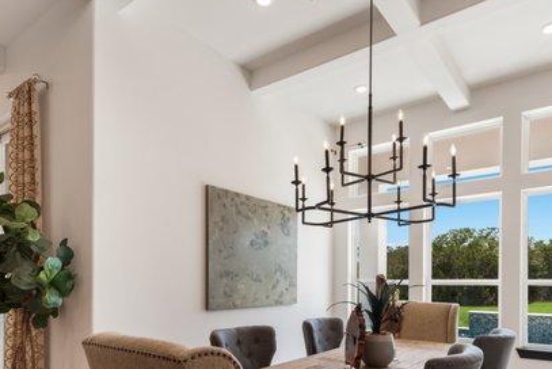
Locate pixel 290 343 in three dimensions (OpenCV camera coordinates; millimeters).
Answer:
(169, 1800, 4817)

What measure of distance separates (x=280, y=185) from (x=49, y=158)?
2352mm

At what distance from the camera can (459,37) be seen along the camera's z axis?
388 centimetres

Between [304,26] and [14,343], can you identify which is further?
[304,26]

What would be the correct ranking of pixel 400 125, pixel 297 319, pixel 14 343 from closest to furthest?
pixel 400 125 → pixel 14 343 → pixel 297 319

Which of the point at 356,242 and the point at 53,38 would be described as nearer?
the point at 53,38

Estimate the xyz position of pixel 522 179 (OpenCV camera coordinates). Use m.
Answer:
(2.55, -0.04, 4.49)

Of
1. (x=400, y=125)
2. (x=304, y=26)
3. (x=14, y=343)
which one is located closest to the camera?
(x=400, y=125)

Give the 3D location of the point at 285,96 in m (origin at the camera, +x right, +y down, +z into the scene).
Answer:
(0.11, -1.00, 5.13)

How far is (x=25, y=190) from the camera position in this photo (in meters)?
3.46

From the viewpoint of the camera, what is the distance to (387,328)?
9.52ft

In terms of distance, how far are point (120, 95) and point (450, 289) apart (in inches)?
157

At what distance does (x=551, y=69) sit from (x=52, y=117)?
15.3ft

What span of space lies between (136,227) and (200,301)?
0.91 metres

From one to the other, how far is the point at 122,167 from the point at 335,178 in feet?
10.9

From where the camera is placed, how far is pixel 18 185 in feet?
11.5

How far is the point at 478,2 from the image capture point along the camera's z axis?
309cm

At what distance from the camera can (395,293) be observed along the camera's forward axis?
271 centimetres

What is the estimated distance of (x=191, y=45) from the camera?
13.3 ft

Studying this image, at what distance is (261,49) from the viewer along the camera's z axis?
14.2ft

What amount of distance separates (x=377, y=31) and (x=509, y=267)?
2.74m

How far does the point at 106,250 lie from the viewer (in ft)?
10.3

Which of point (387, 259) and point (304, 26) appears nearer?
point (304, 26)
